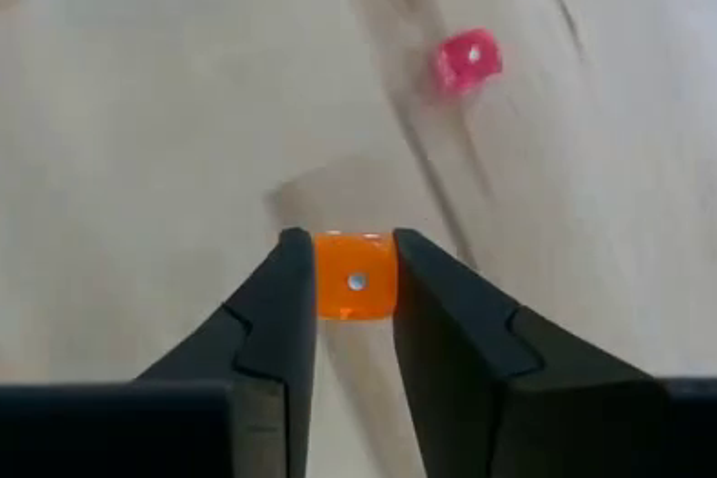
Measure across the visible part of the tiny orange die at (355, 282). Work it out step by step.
Actual span: about 1.5 cm
Opposite edges: (355, 233), (355, 320)
Apparent span = 320 - 233 = 87 px
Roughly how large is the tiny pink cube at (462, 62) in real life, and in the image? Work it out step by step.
Actual span: about 2.0 cm
Opposite edges: (431, 78), (498, 45)
Apparent span = sqrt((498 - 431)^2 + (78 - 45)^2) = 75 px
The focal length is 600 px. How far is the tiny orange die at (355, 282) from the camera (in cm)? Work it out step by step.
Distance from the camera = focal length * actual span / apparent span = 600 * 1.5 / 87 = 10.3 cm
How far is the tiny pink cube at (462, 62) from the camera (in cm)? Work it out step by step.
Distance from the camera = focal length * actual span / apparent span = 600 * 2.0 / 75 = 16.0 cm
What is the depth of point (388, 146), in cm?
16.8
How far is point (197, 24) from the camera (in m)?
0.17
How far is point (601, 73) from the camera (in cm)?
16.8
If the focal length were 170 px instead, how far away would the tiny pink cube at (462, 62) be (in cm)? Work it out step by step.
Distance from the camera = focal length * actual span / apparent span = 170 * 2.0 / 75 = 4.5 cm
